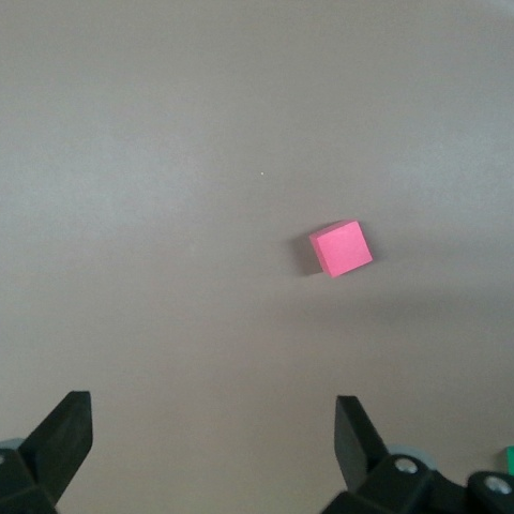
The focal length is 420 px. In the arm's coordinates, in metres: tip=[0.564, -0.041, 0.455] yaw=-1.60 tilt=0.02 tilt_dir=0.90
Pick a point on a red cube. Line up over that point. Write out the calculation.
Red cube: pixel (342, 246)
Spot straight below the gripper: (238, 280)
Gap right in the picture ≈ 0.141 m
Gap up in the picture ≈ 0.049 m
Picture right, in the arm's axes = (cos(yaw), sin(yaw)) = (cos(-1.60), sin(-1.60)) = (-0.029, -1.000)
Picture up, in the arm's axes = (-sin(yaw), cos(yaw)) = (1.000, -0.029)
Move = gap right · picture right + gap up · picture up = 0.141 · (-0.029, -1.000) + 0.049 · (1.000, -0.029) = (0.045, -0.142) m
Target = tip + move = (0.564, -0.041) + (0.045, -0.142) = (0.609, -0.183) m
Length of the move = √(0.045² + (-0.142)²) = 0.149 m
Lined up already (within 0.02 m)? 0.149 ≥ 0.02, so no
